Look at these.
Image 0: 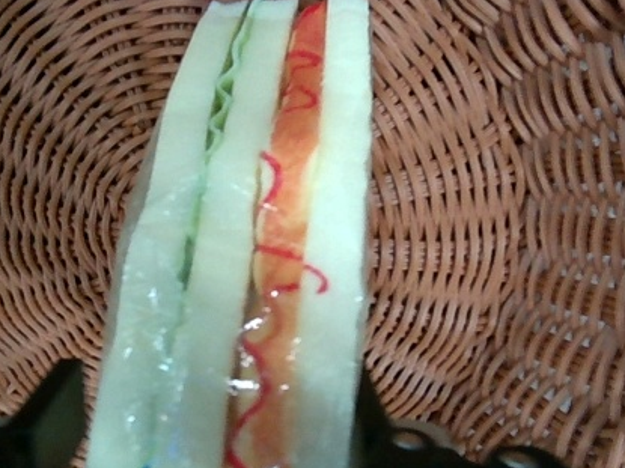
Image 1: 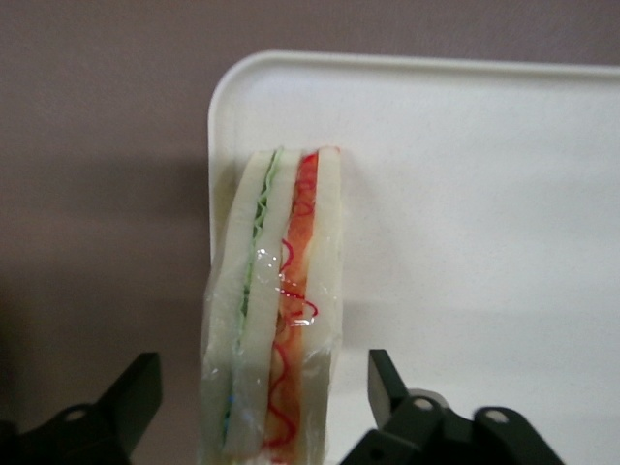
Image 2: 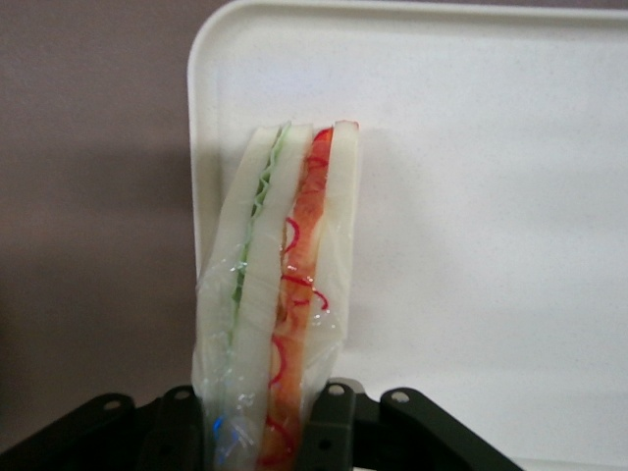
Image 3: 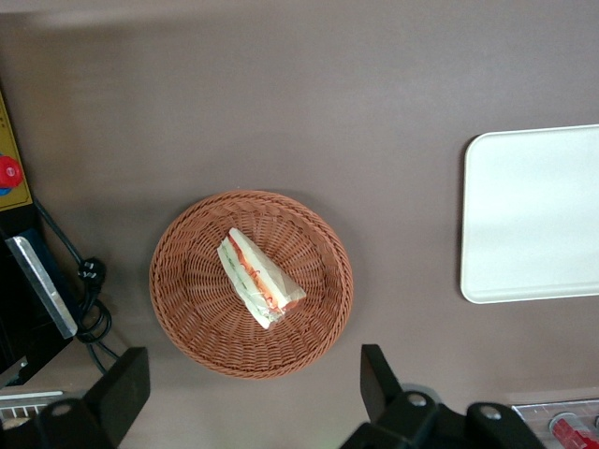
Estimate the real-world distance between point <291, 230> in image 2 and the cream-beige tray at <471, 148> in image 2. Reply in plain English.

It's about 11.1 cm.

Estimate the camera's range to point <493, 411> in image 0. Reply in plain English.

Estimated at 20.6 cm.

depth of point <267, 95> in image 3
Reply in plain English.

The depth is 51.0 cm.

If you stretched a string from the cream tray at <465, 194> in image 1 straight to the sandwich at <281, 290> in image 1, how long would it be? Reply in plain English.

Just about 12.0 cm.

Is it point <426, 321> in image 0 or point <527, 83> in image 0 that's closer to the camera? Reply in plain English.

It looks like point <527, 83> in image 0 is nearer.

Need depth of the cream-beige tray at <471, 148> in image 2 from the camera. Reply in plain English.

It's roughly 19.0 cm from the lens.

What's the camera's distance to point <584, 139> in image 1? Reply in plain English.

I'd estimate 19.2 cm.

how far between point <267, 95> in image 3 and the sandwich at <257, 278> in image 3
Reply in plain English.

Roughly 25.5 cm.

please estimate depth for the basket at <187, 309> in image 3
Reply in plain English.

I'd say 57.4 cm.

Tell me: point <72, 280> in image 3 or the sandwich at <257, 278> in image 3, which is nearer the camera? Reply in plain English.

The sandwich at <257, 278> in image 3 sits closer.

